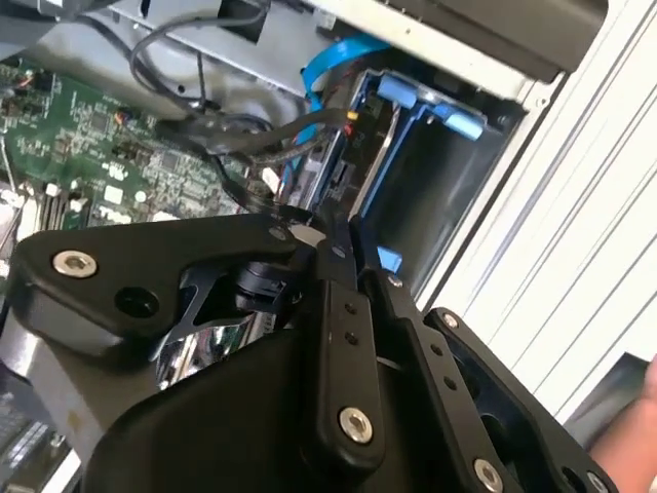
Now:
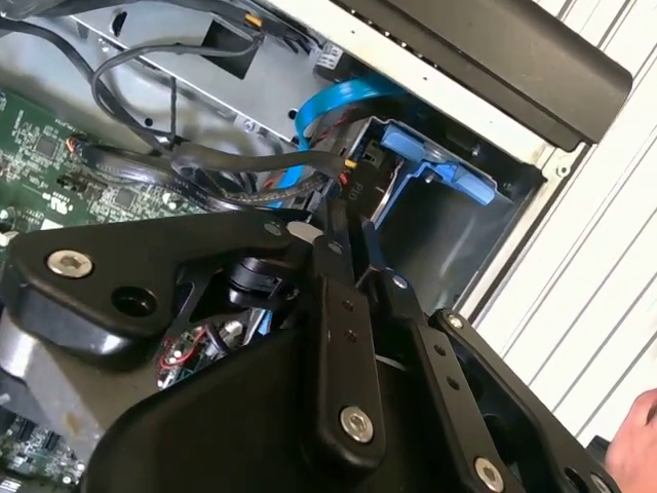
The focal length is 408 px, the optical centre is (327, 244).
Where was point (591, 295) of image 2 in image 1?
[616, 217]
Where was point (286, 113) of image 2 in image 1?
[299, 71]
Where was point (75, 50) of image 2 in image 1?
[111, 31]
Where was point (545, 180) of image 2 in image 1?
[526, 112]
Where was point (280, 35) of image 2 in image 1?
[284, 1]
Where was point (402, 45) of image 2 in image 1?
[386, 3]
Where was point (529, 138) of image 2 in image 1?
[508, 75]
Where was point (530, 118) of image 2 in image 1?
[508, 56]
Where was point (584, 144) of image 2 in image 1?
[562, 74]
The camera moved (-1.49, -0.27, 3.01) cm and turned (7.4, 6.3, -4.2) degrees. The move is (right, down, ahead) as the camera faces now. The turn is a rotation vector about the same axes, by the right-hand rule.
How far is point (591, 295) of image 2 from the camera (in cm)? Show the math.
Same point in image 1: (616, 217)
Lens distortion: small
With the camera's turn undone = (616, 217) rotated by (-7.4, -6.3, 4.2) degrees = (553, 288)
Disparity in x = 553 - 591 = -38 px
Pixels from centre = 553 - 327 = 226 px
Depth = (focal length * move right - pixels from centre * move ahead) / disparity = (408 * (-1.49) - 226 * 3.01) / (-38) = (-607.92 - 680.26) / (-38) = -1288.18 / (-38) = 33.9 cm
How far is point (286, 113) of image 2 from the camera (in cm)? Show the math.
Same point in image 1: (299, 71)
Lens distortion: small
With the camera's turn undone = (299, 71) rotated by (-7.4, -6.3, 4.2) degrees = (266, 126)
Disparity in x = 266 - 286 = -20 px
Pixels from centre = 266 - 327 = -61 px
Depth = (focal length * move right - pixels from centre * move ahead) / disparity = (408 * (-1.49) - (-61) * 3.01) / (-20) = (-607.92 - (-183.61)) / (-20) = -424.31 / (-20) = 21.2 cm
